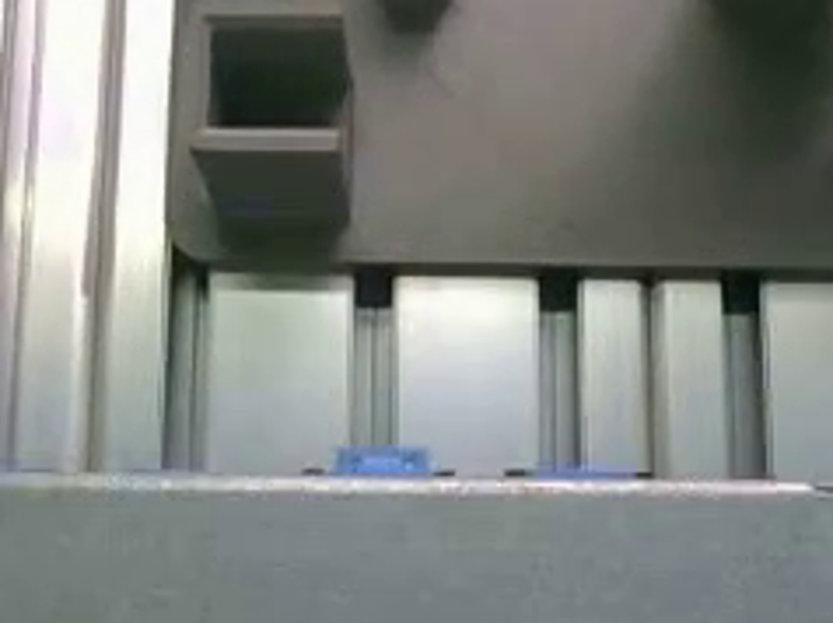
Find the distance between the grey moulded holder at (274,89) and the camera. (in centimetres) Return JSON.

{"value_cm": 28.1}

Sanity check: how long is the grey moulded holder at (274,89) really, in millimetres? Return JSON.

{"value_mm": 49}

